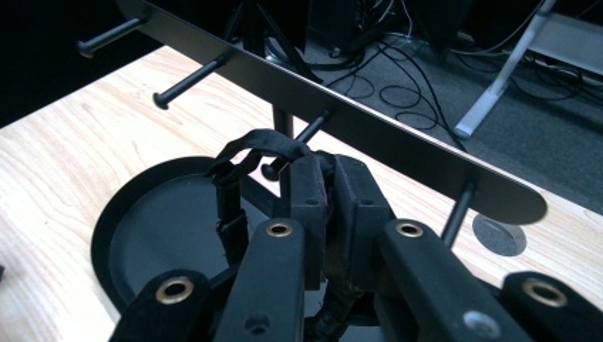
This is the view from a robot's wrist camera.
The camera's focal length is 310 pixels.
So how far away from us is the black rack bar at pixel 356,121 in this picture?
13.2 cm
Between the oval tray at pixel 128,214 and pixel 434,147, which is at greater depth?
The oval tray at pixel 128,214
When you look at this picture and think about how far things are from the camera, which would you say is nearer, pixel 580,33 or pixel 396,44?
Pixel 580,33
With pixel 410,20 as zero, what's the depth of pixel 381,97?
-22.5 cm
